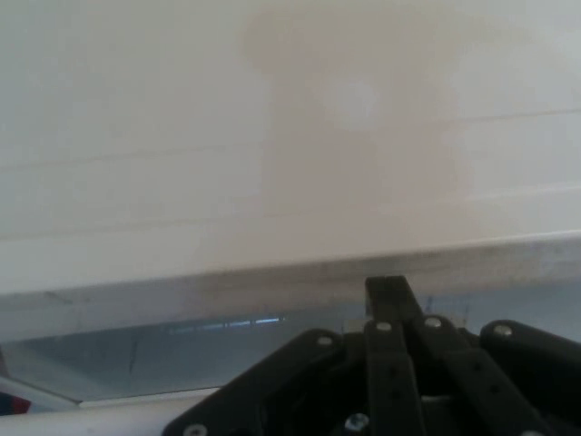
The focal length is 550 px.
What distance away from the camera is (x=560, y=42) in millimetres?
230

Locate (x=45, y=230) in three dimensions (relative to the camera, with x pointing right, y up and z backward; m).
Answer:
(-0.088, -0.005, -0.199)

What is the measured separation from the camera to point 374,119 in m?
0.216

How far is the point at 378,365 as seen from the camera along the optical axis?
0.114 metres

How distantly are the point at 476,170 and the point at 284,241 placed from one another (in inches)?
3.01

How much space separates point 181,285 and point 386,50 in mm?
128

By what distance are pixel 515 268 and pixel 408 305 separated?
78mm

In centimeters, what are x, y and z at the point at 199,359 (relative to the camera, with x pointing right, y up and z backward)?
(-7.9, -12.2, -47.4)

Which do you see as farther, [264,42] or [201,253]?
[264,42]

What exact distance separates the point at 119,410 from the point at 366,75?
0.158m

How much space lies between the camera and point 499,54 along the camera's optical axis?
228mm

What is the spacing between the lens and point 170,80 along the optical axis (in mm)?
228

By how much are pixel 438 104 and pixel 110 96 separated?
13.2 cm

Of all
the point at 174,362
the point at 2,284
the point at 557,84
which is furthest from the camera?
the point at 174,362

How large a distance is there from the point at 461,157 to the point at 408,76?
0.138ft

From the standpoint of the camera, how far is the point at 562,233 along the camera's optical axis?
19.4 cm

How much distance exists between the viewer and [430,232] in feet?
0.640

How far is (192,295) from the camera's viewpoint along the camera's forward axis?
204 millimetres

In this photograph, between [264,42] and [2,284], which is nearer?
[2,284]

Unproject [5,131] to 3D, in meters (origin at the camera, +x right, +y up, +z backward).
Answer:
(-0.113, 0.034, -0.220)

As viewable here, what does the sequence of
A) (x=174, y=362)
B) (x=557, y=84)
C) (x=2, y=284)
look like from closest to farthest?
(x=2, y=284) → (x=557, y=84) → (x=174, y=362)

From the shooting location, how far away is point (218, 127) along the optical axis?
0.217 metres
